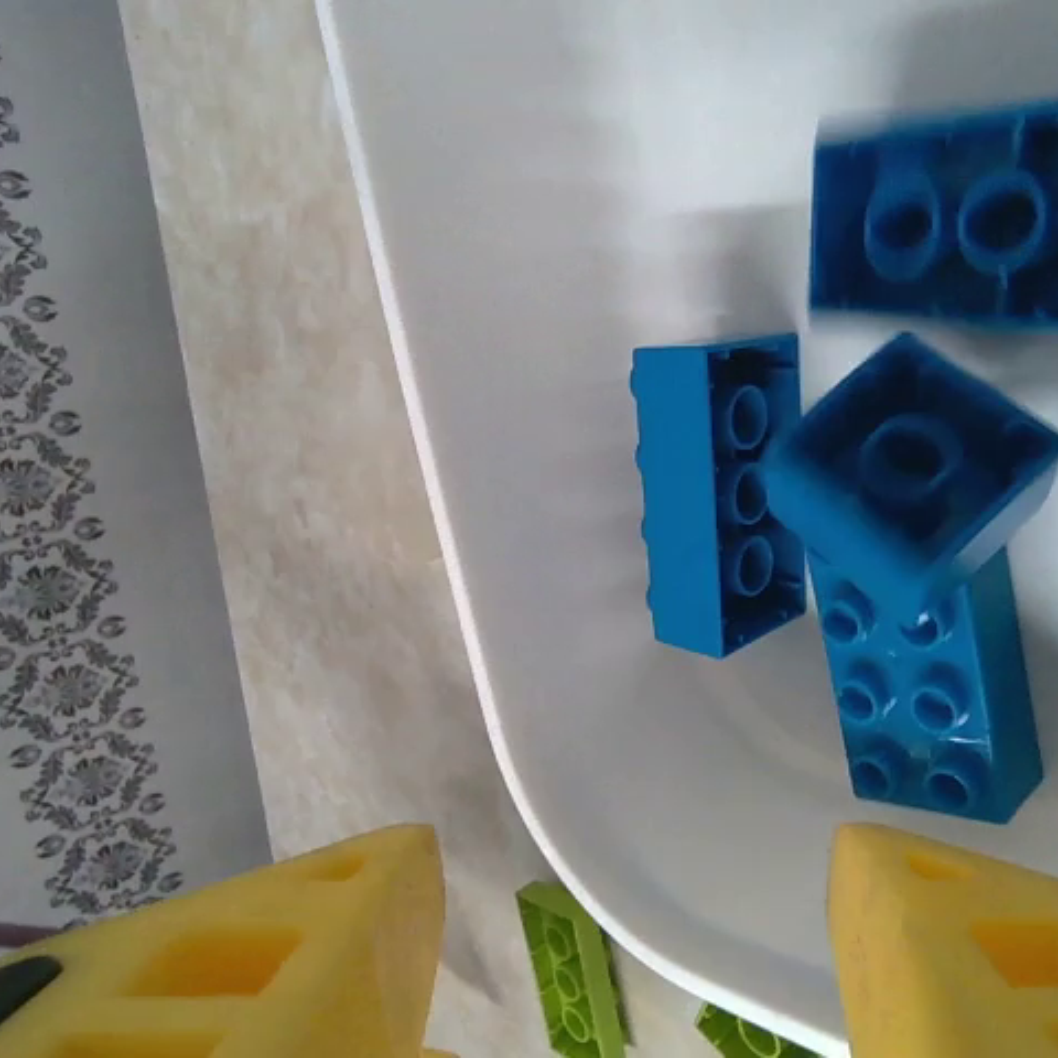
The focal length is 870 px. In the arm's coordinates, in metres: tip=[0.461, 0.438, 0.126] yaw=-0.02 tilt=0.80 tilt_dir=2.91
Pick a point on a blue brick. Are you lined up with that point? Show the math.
Blue brick: at (909, 474)
Where the gripper would land if lowered straight down: (982, 636)
Error right in the image ≈ -0.005 m
Error up in the image ≈ 0.032 m
Image right, in the arm's axes = (cos(yaw), sin(yaw)) = (cos(-0.02), sin(-0.02)) = (1.000, -0.020)
Image up, in the arm's axes = (-sin(yaw), cos(yaw)) = (0.020, 1.000)
Move = error right × image right + error up × image up = -0.005 × (1.000, -0.020) + 0.032 × (0.020, 1.000) = (-0.004, 0.032) m
Target = tip + move = (0.461, 0.438) + (-0.004, 0.032) = (0.457, 0.470) m
Distance to move = √((-0.004)² + 0.032²) = 0.032 m
Lined up (within 0.02 m)? 0.032 ≥ 0.02, so no
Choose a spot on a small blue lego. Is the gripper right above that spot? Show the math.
Small blue lego: at (929, 688)
Where the gripper would land if lowered straight down: (982, 636)
Error right in the image ≈ -0.007 m
Error up in the image ≈ -0.011 m
Image right, in the arm's axes = (cos(yaw), sin(yaw)) = (cos(-0.02), sin(-0.02)) = (1.000, -0.020)
Image up, in the arm's axes = (-sin(yaw), cos(yaw)) = (0.020, 1.000)
Move = error right × image right + error up × image up = -0.007 × (1.000, -0.020) + (-0.011) × (0.020, 1.000) = (-0.007, -0.011) m
Target = tip + move = (0.461, 0.438) + (-0.007, -0.011) = (0.454, 0.427) m
Distance to move = √((-0.007)² + (-0.011)²) = 0.013 m
Lined up (within 0.02 m)? 0.013 < 0.02, so yes
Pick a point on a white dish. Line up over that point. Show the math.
White dish: at (580, 175)
Where the gripper would land if lowered straight down: (982, 636)
Error right in the image ≈ -0.100 m
Error up in the image ≈ 0.082 m
Image right, in the arm's axes = (cos(yaw), sin(yaw)) = (cos(-0.02), sin(-0.02)) = (1.000, -0.020)
Image up, in the arm's axes = (-sin(yaw), cos(yaw)) = (0.020, 1.000)
Move = error right × image right + error up × image up = -0.100 × (1.000, -0.020) + 0.082 × (0.020, 1.000) = (-0.098, 0.084) m
Target = tip + move = (0.461, 0.438) + (-0.098, 0.084) = (0.363, 0.522) m
Distance to move = √((-0.098)² + 0.084²) = 0.129 m
Already lined up (within 0.02 m)? 0.129 ≥ 0.02, so no
